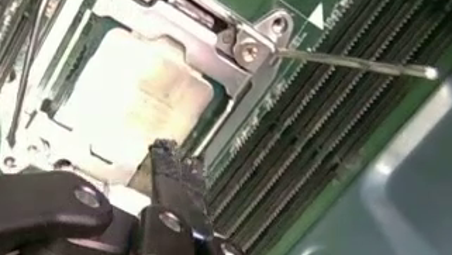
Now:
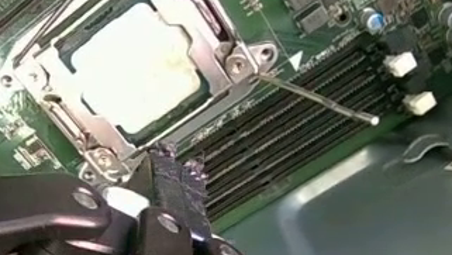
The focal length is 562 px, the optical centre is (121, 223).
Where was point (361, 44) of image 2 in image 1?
out of view
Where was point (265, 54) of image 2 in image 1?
[277, 25]
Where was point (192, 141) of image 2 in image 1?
[231, 151]
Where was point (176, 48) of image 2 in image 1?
[170, 61]
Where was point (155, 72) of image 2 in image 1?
[158, 96]
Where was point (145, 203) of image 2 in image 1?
moved
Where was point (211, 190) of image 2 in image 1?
[275, 195]
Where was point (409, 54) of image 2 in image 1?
out of view
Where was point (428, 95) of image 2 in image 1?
out of view
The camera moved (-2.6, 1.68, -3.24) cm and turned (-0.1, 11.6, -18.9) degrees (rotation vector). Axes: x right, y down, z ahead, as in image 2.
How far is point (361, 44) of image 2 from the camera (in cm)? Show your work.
Same point in image 1: out of view, so can't triangulate
Estimated depth ≈ 22.6 cm
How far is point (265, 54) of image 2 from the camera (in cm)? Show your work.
Same point in image 1: (277, 25)
Lens distortion: small
Corrected for the turn = (277, 25) rotated by (0.1, -11.6, 18.9) degrees = (214, 73)
Parallax in x = 214 - 265 = -51 px
Pixels from centre = 214 - 121 = 93 px
Depth = (focal length * move right - pixels from centre * move ahead) / parallax = (562 * (-2.6) - 93 * (-3.24)) / (-51) = (-1461.2 - (-301.32)) / (-51) = -1159.88 / (-51) = 22.7 cm
